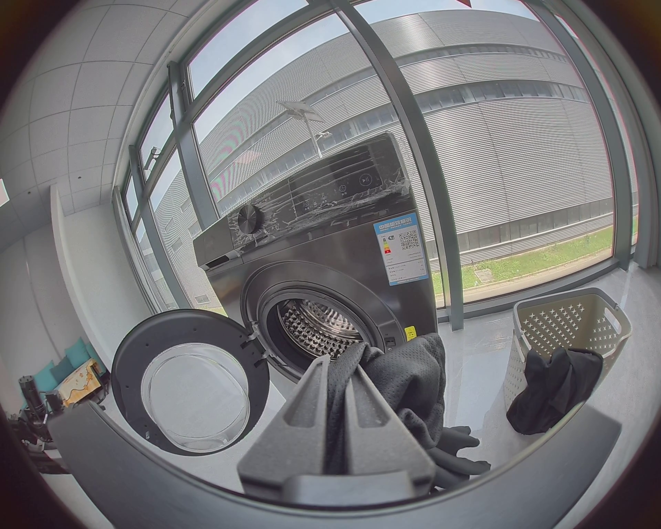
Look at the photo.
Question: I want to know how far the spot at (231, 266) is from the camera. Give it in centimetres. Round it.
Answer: 42 centimetres.

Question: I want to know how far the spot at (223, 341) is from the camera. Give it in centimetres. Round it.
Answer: 42 centimetres.

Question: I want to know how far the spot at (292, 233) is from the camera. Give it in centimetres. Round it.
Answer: 32 centimetres.

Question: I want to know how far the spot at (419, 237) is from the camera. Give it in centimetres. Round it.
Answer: 25 centimetres.

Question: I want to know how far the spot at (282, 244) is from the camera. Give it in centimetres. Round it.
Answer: 34 centimetres.

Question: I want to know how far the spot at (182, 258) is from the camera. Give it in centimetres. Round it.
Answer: 174 centimetres.

